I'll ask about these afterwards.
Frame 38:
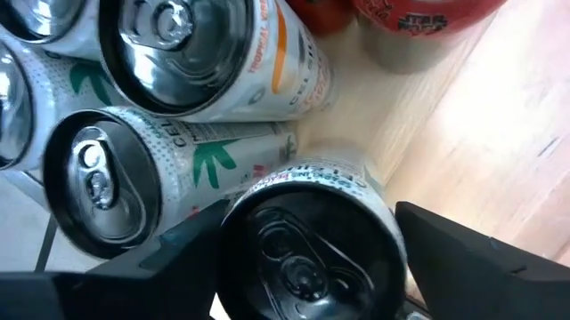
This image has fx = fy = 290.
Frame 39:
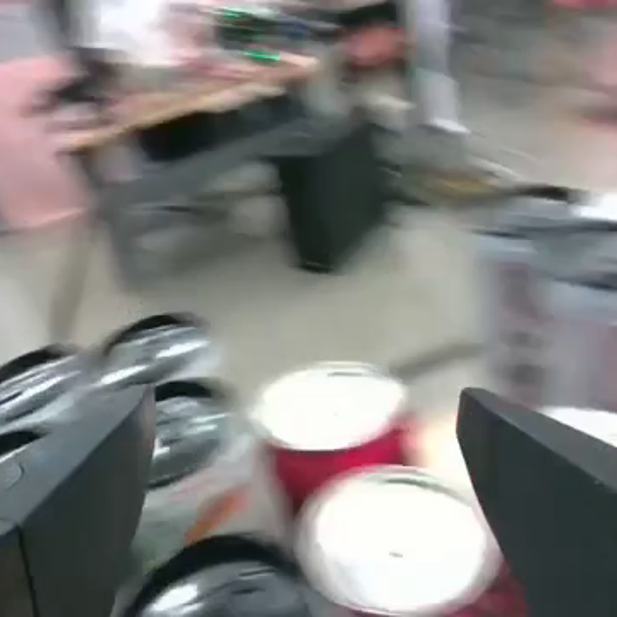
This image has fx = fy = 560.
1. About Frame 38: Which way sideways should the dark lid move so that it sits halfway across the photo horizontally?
right
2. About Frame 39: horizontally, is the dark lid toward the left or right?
left
